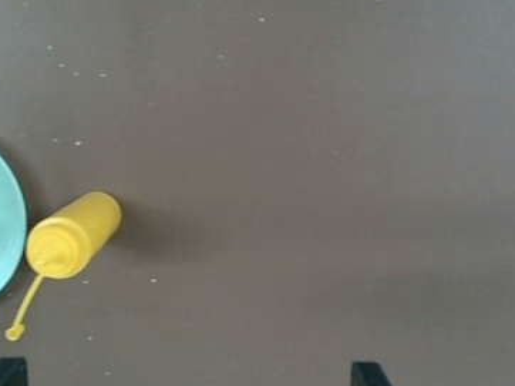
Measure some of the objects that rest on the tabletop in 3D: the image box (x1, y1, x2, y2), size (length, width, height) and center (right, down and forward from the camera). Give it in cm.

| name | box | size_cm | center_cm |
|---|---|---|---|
| yellow squeeze bottle | [6, 192, 122, 340] | [10.3, 4.6, 14.3] | [-16.9, 4.9, 47.9] |

